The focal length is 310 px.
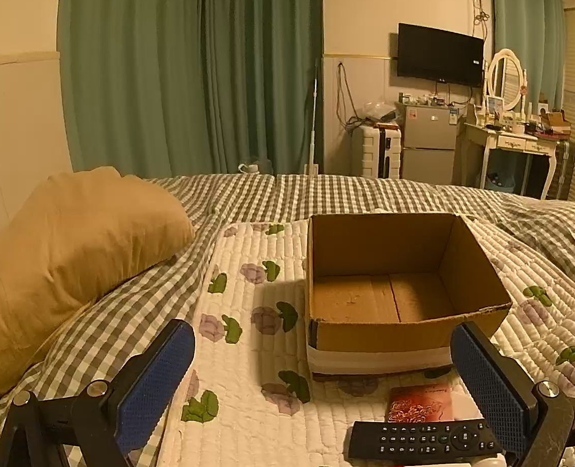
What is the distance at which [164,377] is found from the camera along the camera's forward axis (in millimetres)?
88

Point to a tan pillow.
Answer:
[46, 273]

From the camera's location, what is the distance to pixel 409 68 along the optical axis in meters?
2.001

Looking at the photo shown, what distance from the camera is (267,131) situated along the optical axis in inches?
95.74

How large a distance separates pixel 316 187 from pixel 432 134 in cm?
160.5

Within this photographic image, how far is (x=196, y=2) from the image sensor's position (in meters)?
1.834

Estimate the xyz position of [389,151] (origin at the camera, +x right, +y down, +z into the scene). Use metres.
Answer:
(0.671, -0.550, 1.957)

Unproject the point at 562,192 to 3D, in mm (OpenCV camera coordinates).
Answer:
(2305, -360, 1860)

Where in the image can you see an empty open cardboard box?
(404, 293)

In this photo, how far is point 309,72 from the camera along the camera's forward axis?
7.282 feet

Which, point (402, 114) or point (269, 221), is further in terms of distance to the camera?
point (402, 114)

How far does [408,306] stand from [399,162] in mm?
1773

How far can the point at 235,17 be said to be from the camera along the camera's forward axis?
79.20 inches

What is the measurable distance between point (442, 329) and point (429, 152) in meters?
2.016

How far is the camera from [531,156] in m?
2.037

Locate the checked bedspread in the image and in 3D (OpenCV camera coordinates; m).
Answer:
[384,192], at (0.223, -0.096, 0.696)

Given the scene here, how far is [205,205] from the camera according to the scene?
666 millimetres

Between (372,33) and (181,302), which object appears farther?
(372,33)

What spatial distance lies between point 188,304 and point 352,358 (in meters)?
0.202

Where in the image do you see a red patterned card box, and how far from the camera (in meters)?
(419, 404), 0.278 meters

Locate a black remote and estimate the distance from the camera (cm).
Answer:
[422,439], 22.6 cm

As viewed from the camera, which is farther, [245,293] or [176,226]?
[245,293]
